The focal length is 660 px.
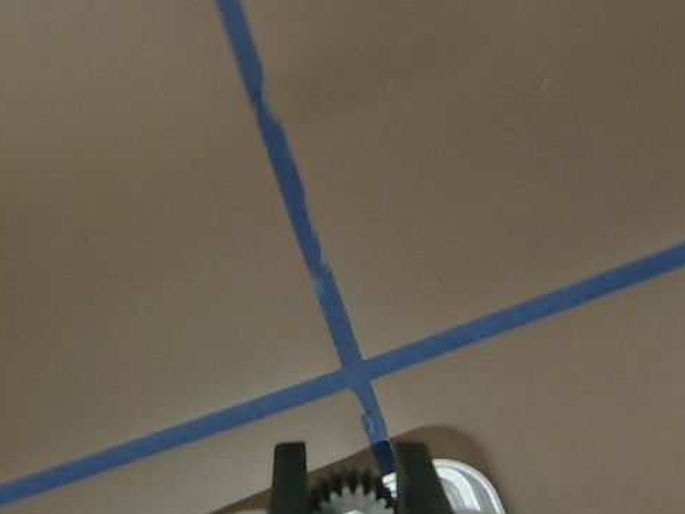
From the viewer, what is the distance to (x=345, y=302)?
292 mm

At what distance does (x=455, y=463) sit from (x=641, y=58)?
7.52 inches

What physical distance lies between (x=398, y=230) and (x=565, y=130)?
82 millimetres

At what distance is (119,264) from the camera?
0.284 meters

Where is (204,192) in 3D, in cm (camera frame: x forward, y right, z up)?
(28.1, -6.0, 2.8)

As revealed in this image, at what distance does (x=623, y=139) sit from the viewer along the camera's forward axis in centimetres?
28.6

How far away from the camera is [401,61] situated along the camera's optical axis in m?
0.276

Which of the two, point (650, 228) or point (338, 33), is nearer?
point (338, 33)

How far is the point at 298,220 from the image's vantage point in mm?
285

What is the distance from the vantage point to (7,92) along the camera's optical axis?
26.9 centimetres

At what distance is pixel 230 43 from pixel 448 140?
0.100 metres

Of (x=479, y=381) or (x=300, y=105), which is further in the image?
(x=479, y=381)

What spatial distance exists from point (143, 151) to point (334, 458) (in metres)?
0.162

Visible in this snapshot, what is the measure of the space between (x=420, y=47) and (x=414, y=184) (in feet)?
0.187

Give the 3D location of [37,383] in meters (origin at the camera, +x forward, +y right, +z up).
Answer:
(0.292, -0.139, -0.058)

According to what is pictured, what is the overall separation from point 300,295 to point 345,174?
0.057 meters

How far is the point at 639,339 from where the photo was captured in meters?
0.302

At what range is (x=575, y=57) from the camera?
0.914 ft

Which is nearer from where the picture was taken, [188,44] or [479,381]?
[188,44]

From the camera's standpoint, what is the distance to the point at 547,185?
288 millimetres

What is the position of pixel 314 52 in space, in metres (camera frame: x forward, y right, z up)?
(0.273, -0.012, 0.085)
